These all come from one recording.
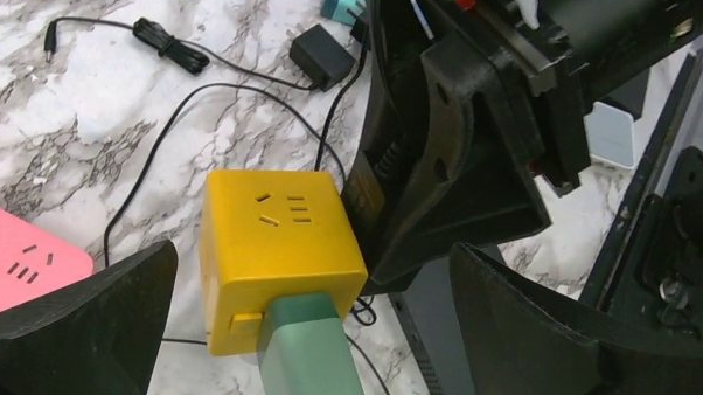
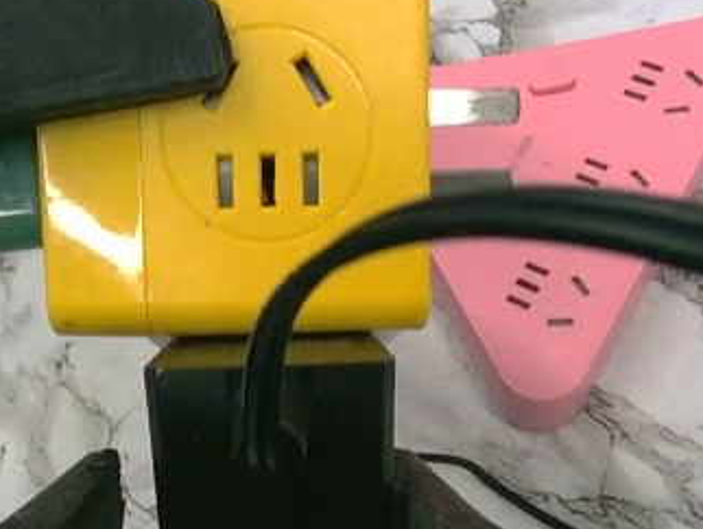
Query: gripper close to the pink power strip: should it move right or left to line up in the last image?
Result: right
